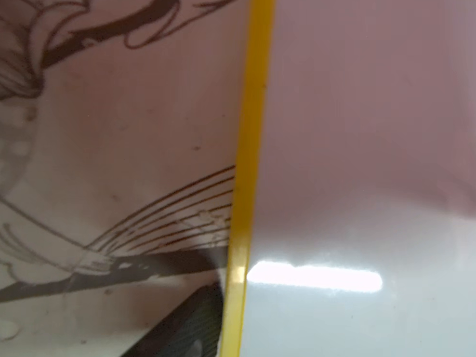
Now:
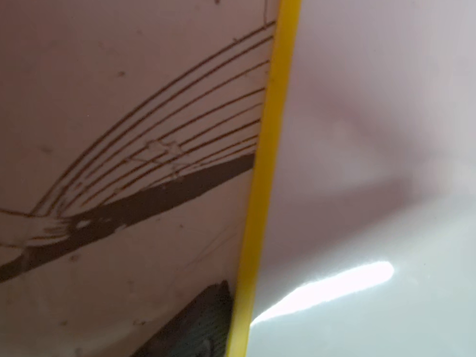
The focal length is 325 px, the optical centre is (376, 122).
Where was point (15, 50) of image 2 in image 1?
[117, 110]
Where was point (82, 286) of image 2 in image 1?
[107, 316]
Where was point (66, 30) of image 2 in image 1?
[163, 101]
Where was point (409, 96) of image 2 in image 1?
[451, 224]
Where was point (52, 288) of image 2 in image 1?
[83, 311]
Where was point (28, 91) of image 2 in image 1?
[116, 146]
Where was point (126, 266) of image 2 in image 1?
[148, 309]
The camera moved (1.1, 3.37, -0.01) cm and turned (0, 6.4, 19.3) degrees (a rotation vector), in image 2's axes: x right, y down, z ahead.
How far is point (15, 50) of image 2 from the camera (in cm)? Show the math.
Match in image 1: (117, 110)
Lens distortion: small
Corrected for the turn = (117, 110) rotated by (0, -6.4, -19.3) degrees = (64, 210)
Disparity in y = 210 - 50 = 160 px
Pixels from centre = 210 - 122 = 88 px
Depth = (focal length × move down - pixels from centre × move ahead) / disparity = (325 × 3.37 - 88 × (-0.01)) / 160 = (1095.25 - (-0.88)) / 160 = 1096.13 / 160 = 6.9 cm
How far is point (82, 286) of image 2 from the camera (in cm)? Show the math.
Match in image 1: (107, 316)
Lens distortion: small, but non-square pixels can throw off triangulation
Depth ≈ 8.0 cm
